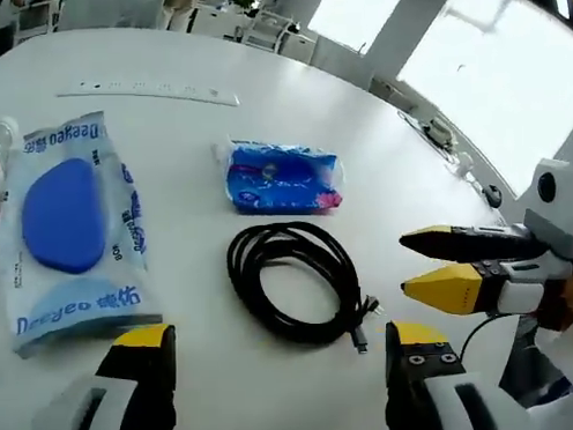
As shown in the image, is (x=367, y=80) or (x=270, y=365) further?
(x=367, y=80)

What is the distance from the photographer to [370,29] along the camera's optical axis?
2.34 metres

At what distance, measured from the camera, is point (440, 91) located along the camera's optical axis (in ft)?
5.90

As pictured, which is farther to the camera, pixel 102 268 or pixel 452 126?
pixel 452 126

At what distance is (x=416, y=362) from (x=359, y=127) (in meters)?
0.57

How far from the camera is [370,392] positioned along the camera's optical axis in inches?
5.84

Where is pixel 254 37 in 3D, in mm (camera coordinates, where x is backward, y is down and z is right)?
(-2428, -2201, -379)

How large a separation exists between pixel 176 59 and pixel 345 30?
3370mm

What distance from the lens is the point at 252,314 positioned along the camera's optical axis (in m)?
0.16

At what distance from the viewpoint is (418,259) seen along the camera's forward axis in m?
0.30

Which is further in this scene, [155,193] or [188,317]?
[155,193]

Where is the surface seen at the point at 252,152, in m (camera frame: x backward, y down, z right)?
(-0.226, -0.060, -0.032)

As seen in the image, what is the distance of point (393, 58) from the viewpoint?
213.1cm

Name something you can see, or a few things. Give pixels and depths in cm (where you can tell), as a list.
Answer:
- white desk (284, 118): 39.1 cm
- blue tissue pack (282, 178): 25.6 cm
- Deeyeo pouch (77, 298): 9.6 cm
- coiled black cable (291, 281)

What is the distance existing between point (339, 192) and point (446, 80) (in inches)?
95.46

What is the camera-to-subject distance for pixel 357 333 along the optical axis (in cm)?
15.9

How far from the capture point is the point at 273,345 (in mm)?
150

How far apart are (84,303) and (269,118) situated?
351 mm
